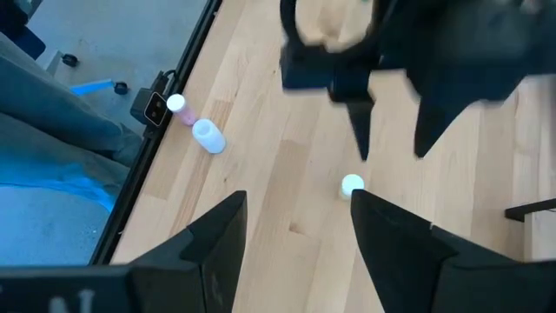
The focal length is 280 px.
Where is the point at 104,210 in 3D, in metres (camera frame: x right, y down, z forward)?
(-0.790, 0.250, 1.294)

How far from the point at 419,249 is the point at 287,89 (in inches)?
5.45

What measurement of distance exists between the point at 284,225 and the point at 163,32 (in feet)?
5.151

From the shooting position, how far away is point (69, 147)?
921mm

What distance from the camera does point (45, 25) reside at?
1.695 meters

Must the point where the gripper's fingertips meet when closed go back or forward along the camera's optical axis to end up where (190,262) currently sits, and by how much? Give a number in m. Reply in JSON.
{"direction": "back", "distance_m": 0.052}

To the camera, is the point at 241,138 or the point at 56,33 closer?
the point at 241,138

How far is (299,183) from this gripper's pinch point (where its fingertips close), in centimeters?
30.8

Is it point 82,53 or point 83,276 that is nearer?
point 83,276

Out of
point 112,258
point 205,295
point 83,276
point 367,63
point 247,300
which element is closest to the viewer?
point 83,276

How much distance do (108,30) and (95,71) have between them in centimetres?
27.9

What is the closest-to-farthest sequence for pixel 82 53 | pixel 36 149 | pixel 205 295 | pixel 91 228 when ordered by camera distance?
pixel 205 295 → pixel 36 149 → pixel 91 228 → pixel 82 53

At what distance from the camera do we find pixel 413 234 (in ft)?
0.237

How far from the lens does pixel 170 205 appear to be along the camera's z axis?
1.390ft

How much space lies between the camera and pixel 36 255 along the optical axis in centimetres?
126.1

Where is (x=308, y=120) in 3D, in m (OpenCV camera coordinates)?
(0.051, -0.056, 0.447)

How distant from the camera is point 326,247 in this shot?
1.261ft

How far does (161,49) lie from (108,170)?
2.584 ft

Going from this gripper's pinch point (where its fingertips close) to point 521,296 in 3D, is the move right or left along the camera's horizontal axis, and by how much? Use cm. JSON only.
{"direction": "right", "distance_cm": 2.8}

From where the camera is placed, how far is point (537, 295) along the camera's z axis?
4.2cm

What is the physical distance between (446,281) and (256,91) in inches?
17.25

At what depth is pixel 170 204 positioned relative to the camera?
16.70 inches

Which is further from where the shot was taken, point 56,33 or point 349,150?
point 56,33

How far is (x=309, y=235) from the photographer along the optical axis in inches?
15.42

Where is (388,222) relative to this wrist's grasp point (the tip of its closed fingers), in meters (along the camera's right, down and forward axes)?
(0.022, 0.001, -0.026)

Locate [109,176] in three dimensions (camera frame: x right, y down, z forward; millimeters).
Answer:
(-653, 81, 1105)

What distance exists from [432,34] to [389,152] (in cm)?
29.0
